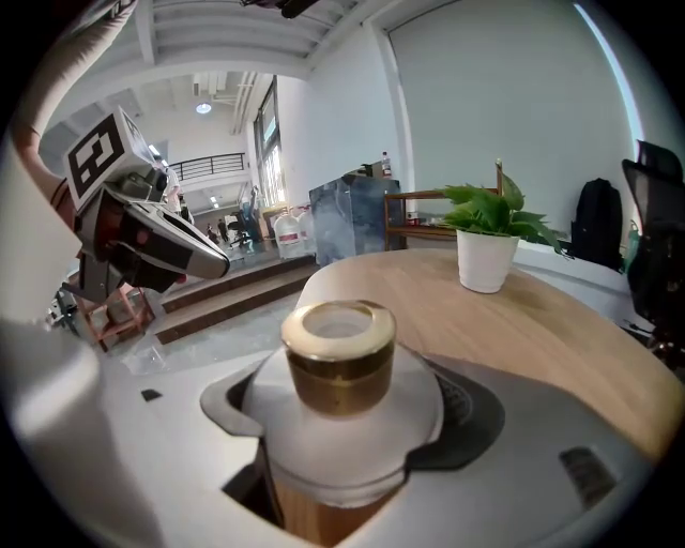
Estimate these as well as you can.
What's the distance from my viewpoint to the point at x=440, y=277? (Unit: feet)
The scene depth at the point at x=440, y=277 is 1.0 ft.
What is the distance between the camera and the point at x=411, y=210? (Unit: feet)
The distance between the lens and the point at x=411, y=210 is 4.3 ft.
Please report the distance between the lens and the point at x=239, y=228. (Unit: feet)
As far as I can tell, the point at x=239, y=228 is 10.0 ft from the camera.
What's the camera depth reading for the point at x=286, y=130? (Unit: feet)
The distance between the lens and the point at x=286, y=130 is 7.9 ft.
what depth is the point at x=415, y=186 at
(Unit: feet)
Looking through the camera, the point at x=415, y=186 is about 4.1 ft away.
closer one? the point at x=233, y=242 / the point at x=206, y=300
For the point at x=233, y=242 versus the point at x=206, y=300, closer to the camera is the point at x=206, y=300.
